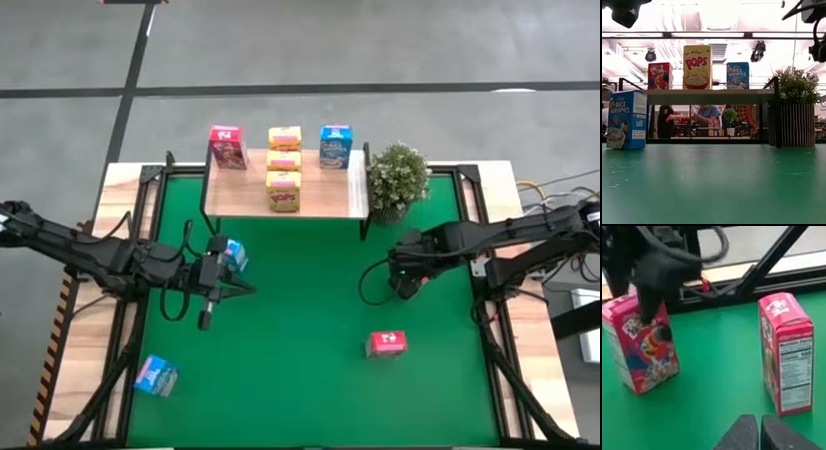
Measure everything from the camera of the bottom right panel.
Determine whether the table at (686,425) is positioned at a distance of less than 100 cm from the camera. yep
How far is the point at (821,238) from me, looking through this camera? 316.3 cm
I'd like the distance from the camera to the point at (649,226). 38.6 cm
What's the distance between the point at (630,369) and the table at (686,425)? 10.0 cm
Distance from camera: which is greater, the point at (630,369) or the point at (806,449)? the point at (630,369)
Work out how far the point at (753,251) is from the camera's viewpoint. 304.4 cm
